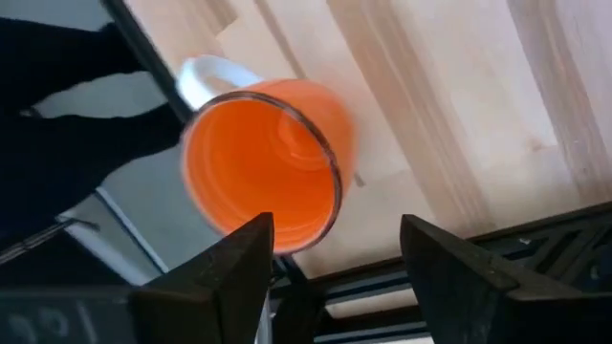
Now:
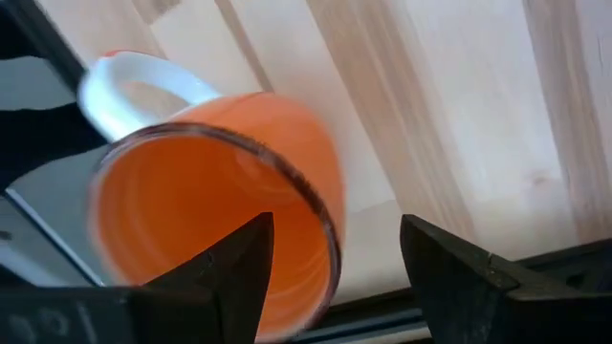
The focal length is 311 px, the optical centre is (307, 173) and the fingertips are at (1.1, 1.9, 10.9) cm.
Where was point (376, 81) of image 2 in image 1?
[387, 69]
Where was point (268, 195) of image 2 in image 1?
[302, 163]
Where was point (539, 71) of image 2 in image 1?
[526, 51]
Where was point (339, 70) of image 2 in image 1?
[357, 61]
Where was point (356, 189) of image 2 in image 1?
[377, 160]
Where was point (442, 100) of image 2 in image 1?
[443, 82]
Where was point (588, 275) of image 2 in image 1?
[583, 232]
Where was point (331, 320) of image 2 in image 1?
[354, 278]
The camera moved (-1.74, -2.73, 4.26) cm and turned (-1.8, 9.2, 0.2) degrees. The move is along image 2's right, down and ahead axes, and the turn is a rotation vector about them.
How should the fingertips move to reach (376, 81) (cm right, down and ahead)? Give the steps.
Same point in image 1: (387, 69)
Lens distortion: small
Without the rotation = (387, 69) rotated by (1.8, -9.2, -0.2) degrees = (336, 61)
Disparity in x = 336 - 376 = -40 px
Pixels from centre = 336 - 307 = 29 px
Depth = (focal length * move right - pixels from centre * move ahead) / disparity = (311 * (-1.74) - 29 * 4.26) / (-40) = (-541.14 - 123.54) / (-40) = -664.68 / (-40) = 16.6 cm
Right of the camera = (x - centre x) * depth / focal length = (376 - 307) * 16.6 / 311 = 3.7 cm
Down from the camera = (y - centre y) * depth / focal length = (81 - 173) * 16.6 / 311 = -4.9 cm
Offset = (right, down, depth) - fingertips = (3.7, -4.9, 16.6) - (1.1, 1.9, 10.9) = (2.6, -6.8, 5.7) cm
Between the fingers? no
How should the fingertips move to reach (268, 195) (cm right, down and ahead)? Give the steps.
Same point in image 1: (302, 163)
Lens distortion: small
Without the rotation = (302, 163) rotated by (1.8, -9.2, -0.2) degrees = (251, 153)
Disparity in y = 153 - 195 = -42 px
Pixels from centre = 153 - 173 = -20 px
Depth = (focal length * move down - pixels from centre * move ahead) / disparity = (311 * (-2.73) - (-20) * 4.26) / (-42) = (-849.03 - (-85.2)) / (-42) = -763.83 / (-42) = 18.2 cm
Right of the camera = (x - centre x) * depth / focal length = (268 - 307) * 18.2 / 311 = -2.3 cm
Down from the camera = (y - centre y) * depth / focal length = (195 - 173) * 18.2 / 311 = 1.3 cm
Offset = (right, down, depth) - fingertips = (-2.3, 1.3, 18.2) - (1.1, 1.9, 10.9) = (-3.4, -0.6, 7.3) cm
Between the fingers? no
